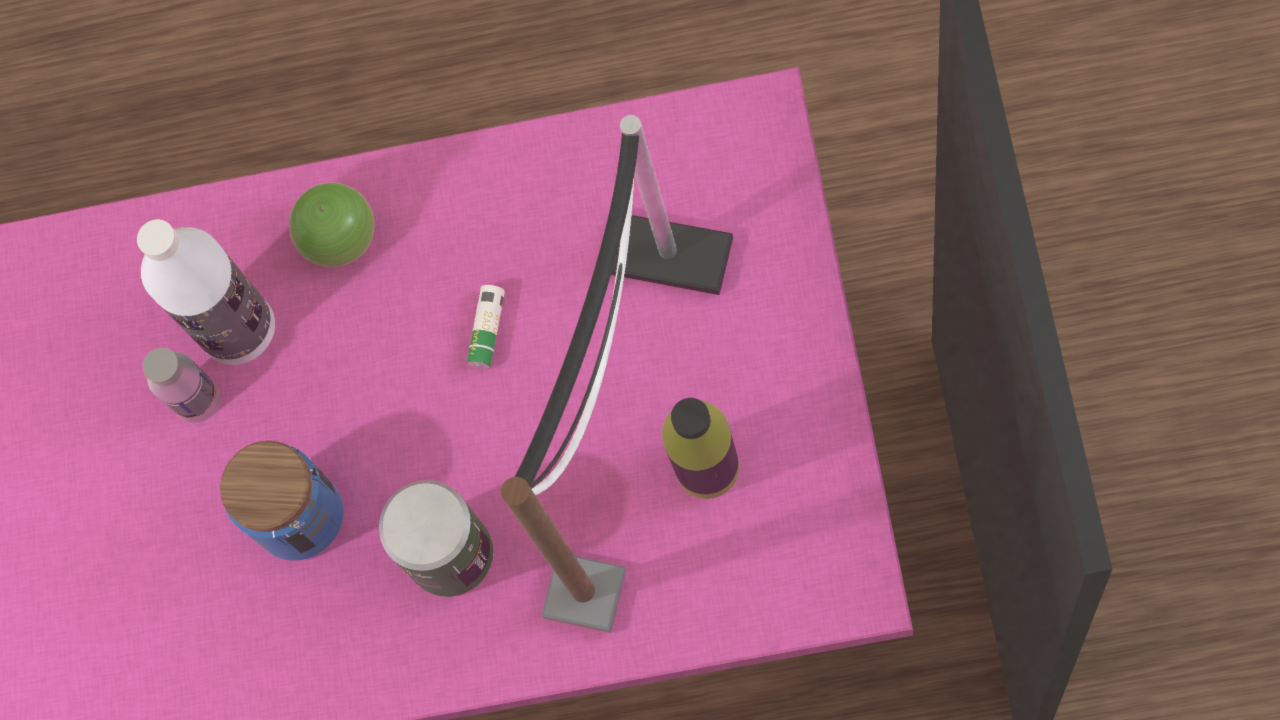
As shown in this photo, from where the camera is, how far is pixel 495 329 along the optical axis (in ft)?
6.212

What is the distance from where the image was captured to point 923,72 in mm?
2895

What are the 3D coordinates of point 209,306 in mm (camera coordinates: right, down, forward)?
(-352, -44, 1799)

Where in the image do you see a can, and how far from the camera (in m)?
[436, 538], 1.742 m

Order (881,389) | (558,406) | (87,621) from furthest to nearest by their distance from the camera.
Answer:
(881,389), (87,621), (558,406)

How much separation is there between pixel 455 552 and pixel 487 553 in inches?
3.23

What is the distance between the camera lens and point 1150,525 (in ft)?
8.777

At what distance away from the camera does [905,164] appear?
112.51 inches

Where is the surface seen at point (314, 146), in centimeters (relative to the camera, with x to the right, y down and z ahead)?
(-43.9, -28.8, 296.6)

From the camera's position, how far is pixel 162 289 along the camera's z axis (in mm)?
1771

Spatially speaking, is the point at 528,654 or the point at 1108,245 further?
the point at 1108,245

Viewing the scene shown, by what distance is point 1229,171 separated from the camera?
2.803 metres

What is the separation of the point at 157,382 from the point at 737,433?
0.485m

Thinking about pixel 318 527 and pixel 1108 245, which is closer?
pixel 318 527

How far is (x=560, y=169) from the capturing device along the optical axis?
1948 mm

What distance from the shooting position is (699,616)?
5.937 feet

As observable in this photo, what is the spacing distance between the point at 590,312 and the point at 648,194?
16.8cm

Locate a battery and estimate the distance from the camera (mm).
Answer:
[485, 326], 1888 mm

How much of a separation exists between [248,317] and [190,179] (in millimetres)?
1159
